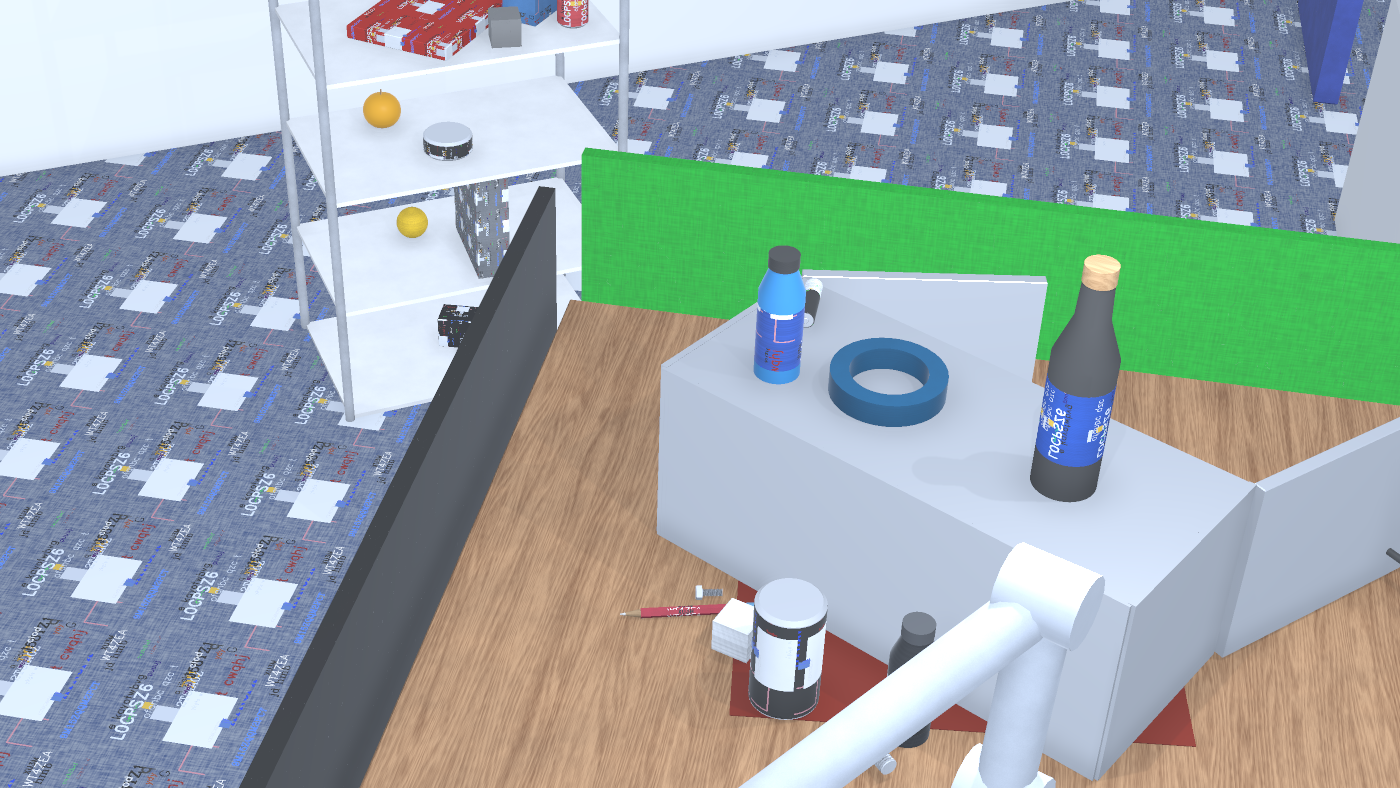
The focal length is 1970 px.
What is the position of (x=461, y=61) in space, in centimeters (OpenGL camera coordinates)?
(-38.9, 54.2, -321.1)

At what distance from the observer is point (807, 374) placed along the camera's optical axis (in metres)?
1.900

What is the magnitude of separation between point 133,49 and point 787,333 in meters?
2.682

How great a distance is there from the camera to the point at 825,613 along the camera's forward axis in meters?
1.758

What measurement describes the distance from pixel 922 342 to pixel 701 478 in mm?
257

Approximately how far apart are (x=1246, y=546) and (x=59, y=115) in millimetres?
3051

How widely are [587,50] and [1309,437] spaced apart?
2.683 m

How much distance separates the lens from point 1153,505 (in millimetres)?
1754

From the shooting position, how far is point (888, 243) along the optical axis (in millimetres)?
2375

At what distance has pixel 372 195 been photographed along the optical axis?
129.13 inches

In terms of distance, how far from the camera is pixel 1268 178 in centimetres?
433.8

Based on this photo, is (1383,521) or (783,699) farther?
(1383,521)

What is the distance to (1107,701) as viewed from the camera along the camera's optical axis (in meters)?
1.708

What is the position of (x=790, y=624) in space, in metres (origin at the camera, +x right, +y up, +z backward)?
(0.080, -0.204, -1.742)

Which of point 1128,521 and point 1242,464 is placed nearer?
point 1128,521

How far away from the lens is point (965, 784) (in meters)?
1.482

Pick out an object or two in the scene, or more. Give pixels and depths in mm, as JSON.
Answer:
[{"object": "can", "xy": [787, 648], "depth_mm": 1756}, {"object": "bottle", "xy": [1079, 391], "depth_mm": 1684}]

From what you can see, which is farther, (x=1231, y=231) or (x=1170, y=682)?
(x=1231, y=231)
